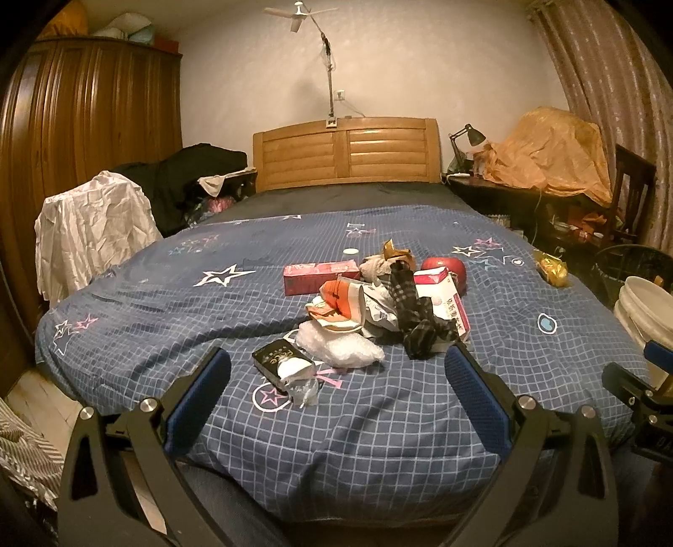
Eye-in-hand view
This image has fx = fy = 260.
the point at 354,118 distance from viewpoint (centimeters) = 174
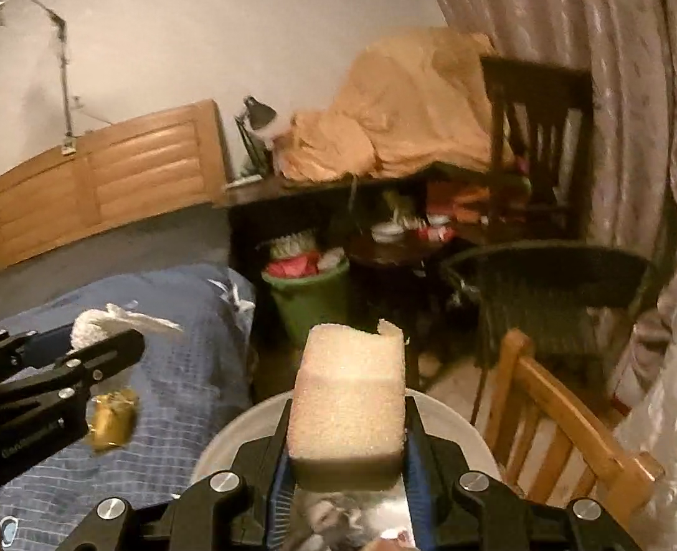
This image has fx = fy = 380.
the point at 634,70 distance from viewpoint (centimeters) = 64
